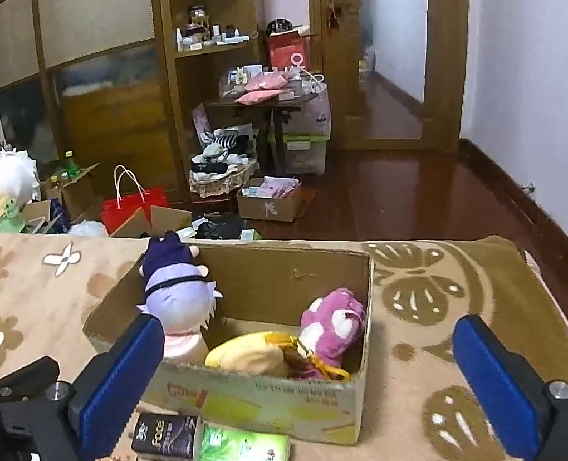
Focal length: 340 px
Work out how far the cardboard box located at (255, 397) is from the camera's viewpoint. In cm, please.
23.2 cm

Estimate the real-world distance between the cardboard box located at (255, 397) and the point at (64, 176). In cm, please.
141.3 cm

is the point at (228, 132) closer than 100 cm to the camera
no

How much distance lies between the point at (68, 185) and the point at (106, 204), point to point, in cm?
29.7 cm

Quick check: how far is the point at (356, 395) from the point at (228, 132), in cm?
142.0 cm

